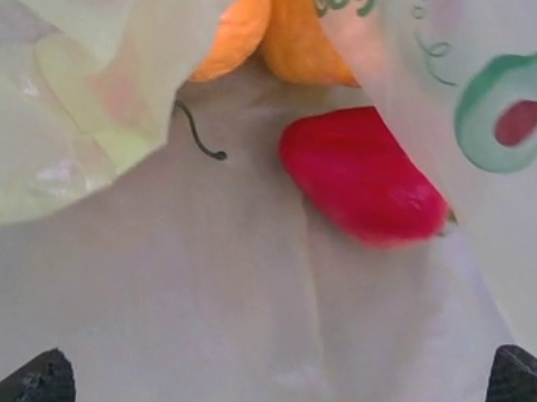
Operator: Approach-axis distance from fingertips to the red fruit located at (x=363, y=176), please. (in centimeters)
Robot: 13.8
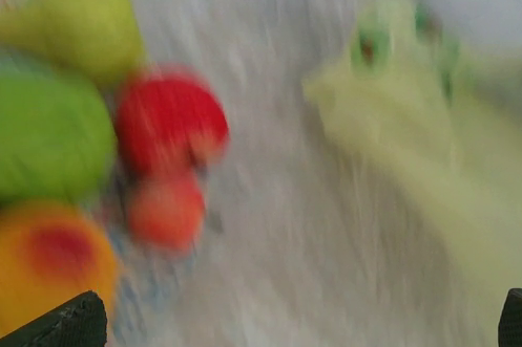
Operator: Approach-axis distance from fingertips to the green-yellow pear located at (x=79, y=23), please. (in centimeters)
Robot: 16.5
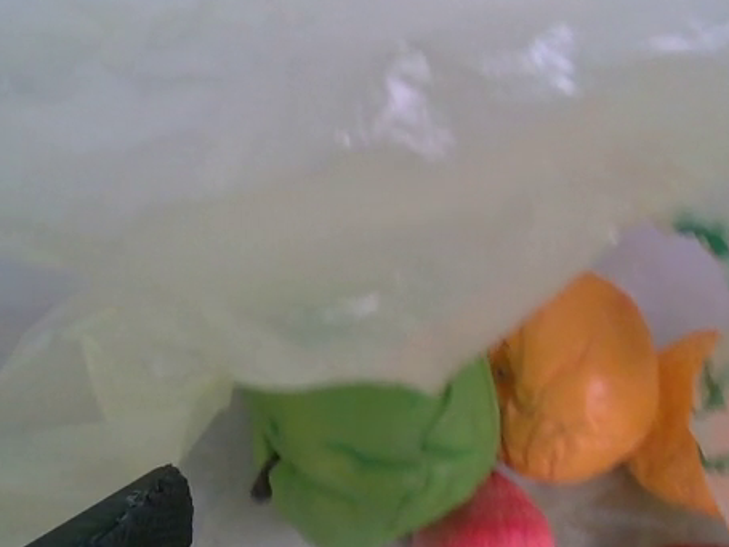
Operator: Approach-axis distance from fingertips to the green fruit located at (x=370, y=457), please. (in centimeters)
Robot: 3.6
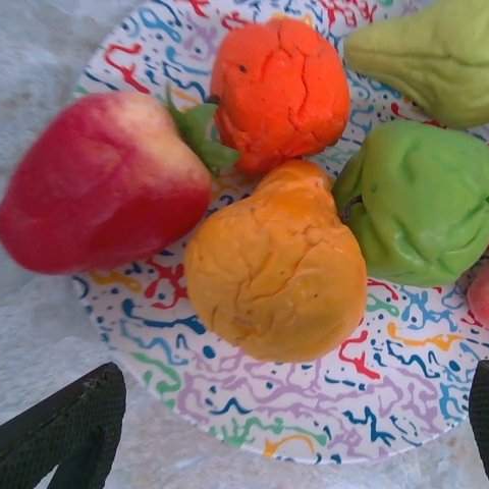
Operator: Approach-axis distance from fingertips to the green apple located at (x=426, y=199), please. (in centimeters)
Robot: 6.4
